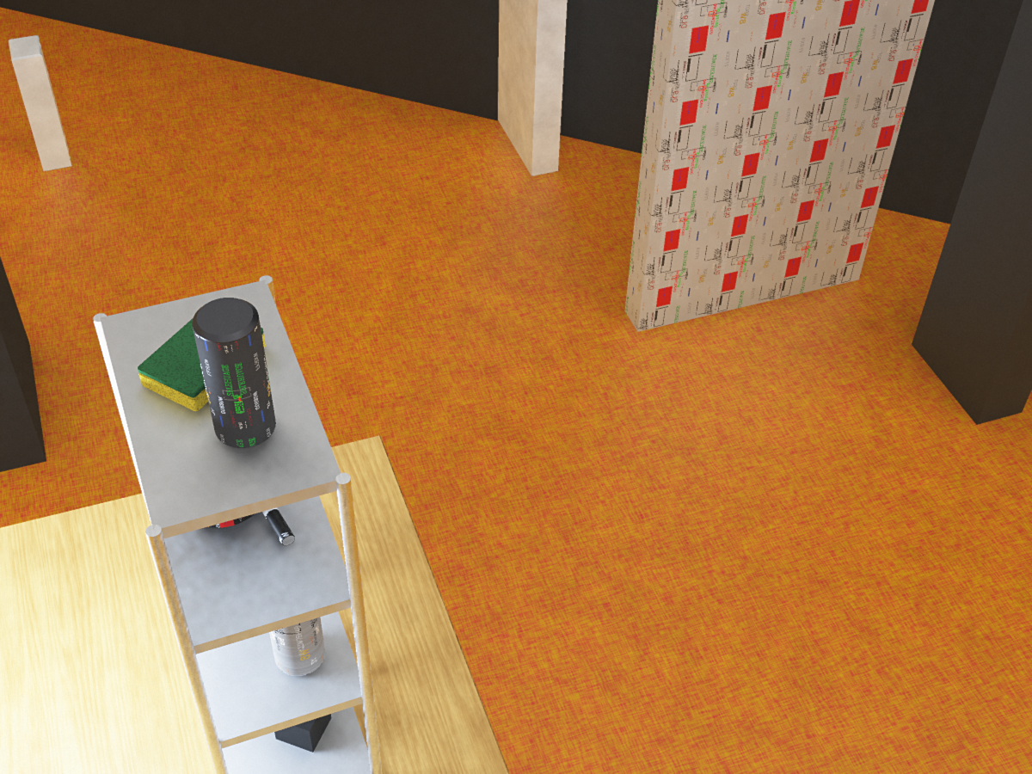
camera depth of the battery at x=279, y=526 (cm) = 128
point x=451, y=230 vs the can at x=235, y=371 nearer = can at x=235, y=371
camera-to-point x=683, y=32 distance (cm) = 239
point x=205, y=697 distance from viewpoint (cm) = 125
Euclidean distance point x=826, y=741 to the can at x=235, y=371 (cm) = 150
point x=269, y=745 distance from lens (cm) = 151
point x=826, y=741 distance from lens (cm) = 222
